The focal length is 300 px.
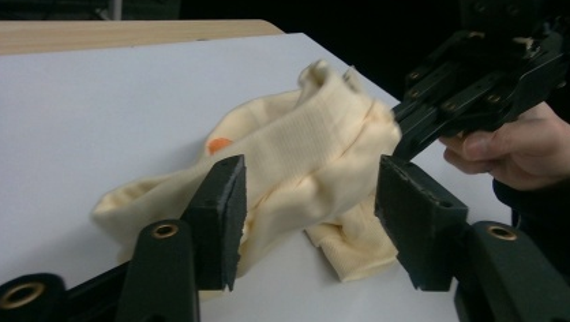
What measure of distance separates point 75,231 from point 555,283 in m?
0.226

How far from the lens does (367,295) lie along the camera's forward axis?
241 millimetres

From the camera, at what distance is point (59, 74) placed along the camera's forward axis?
0.274 m

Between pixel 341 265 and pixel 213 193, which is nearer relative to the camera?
pixel 213 193

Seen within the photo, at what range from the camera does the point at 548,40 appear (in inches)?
7.18

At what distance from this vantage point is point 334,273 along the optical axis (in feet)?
0.796

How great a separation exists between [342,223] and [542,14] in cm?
18.7

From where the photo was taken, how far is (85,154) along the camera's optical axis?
8.91 inches

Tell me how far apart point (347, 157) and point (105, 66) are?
0.300 metres

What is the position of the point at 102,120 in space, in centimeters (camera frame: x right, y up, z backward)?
(-15.8, 3.5, -25.6)

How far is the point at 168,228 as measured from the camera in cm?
6.7

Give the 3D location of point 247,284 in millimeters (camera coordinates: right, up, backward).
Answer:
(-26, -86, -207)

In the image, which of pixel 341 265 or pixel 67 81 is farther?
pixel 67 81

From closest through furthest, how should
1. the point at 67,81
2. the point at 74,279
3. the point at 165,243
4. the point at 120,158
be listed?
the point at 165,243 < the point at 74,279 < the point at 120,158 < the point at 67,81

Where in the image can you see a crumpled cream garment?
(318, 160)

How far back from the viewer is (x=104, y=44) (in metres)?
0.366

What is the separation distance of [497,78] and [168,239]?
0.200 m

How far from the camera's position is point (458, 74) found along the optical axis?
0.200m
